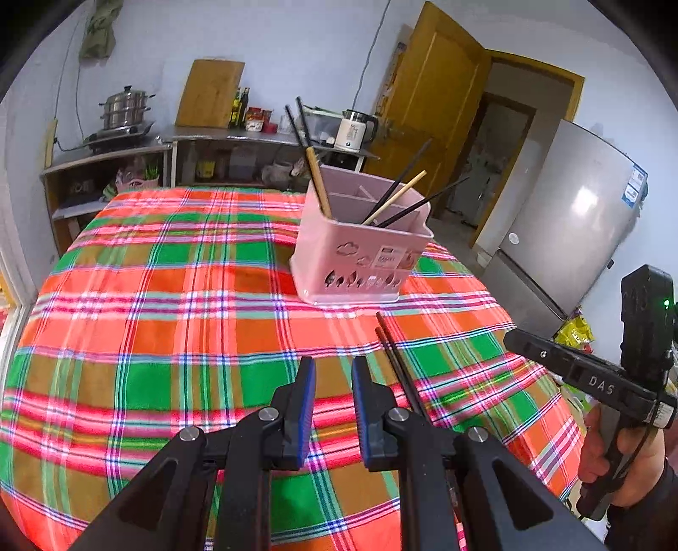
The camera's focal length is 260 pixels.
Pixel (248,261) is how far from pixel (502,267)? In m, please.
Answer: Roughly 1.169 m.
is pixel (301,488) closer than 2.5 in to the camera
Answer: nope
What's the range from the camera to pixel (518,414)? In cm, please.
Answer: 25.4 cm.
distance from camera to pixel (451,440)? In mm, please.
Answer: I'd say 67 mm.
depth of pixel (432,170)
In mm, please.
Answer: Pixel (432,170) sits about 1761 mm away.
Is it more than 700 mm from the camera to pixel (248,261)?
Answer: nope
